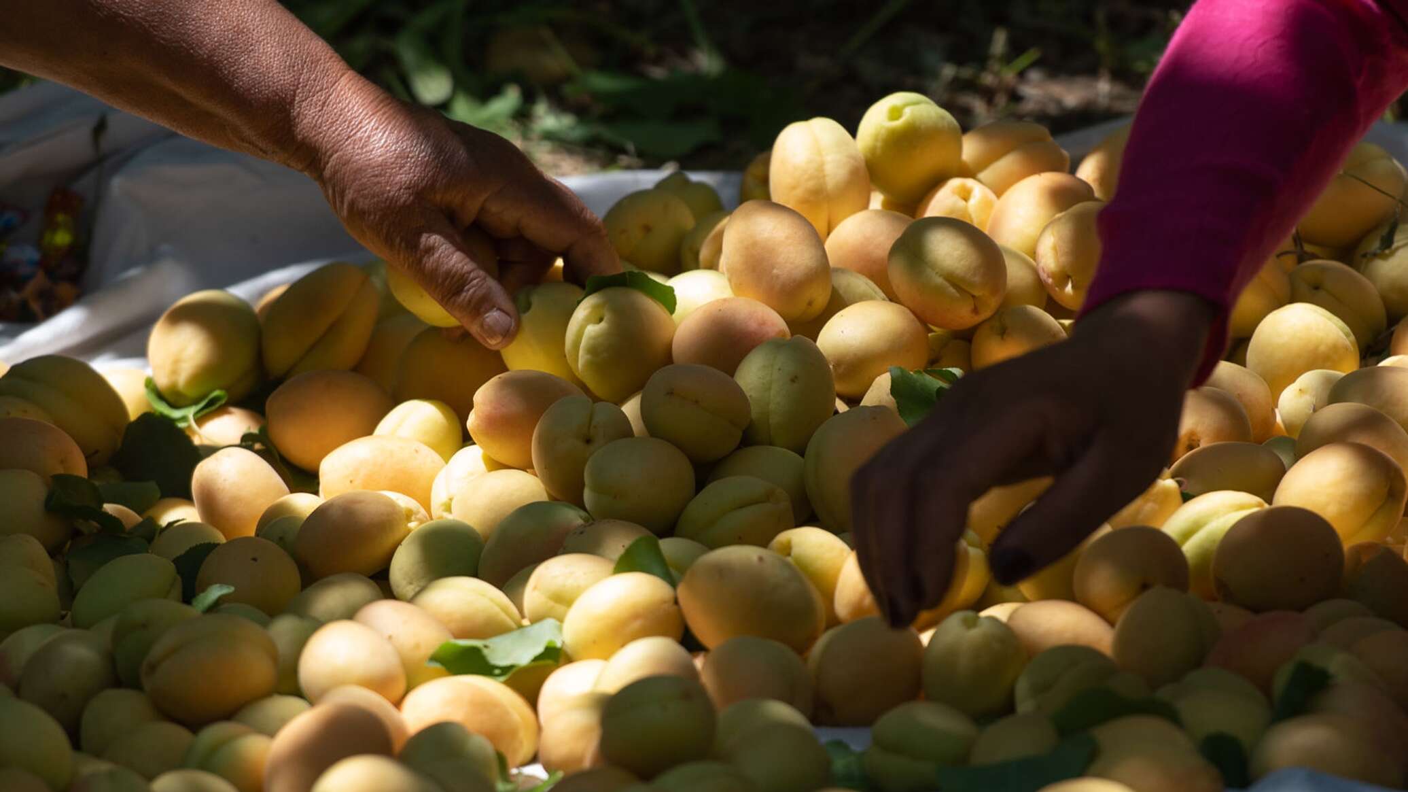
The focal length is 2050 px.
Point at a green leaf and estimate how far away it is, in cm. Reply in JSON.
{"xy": [503, 651], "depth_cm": 66.2}
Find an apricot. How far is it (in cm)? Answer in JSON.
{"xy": [749, 597], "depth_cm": 65.4}
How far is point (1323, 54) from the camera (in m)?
0.582
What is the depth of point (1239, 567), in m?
0.666
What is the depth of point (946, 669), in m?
0.627
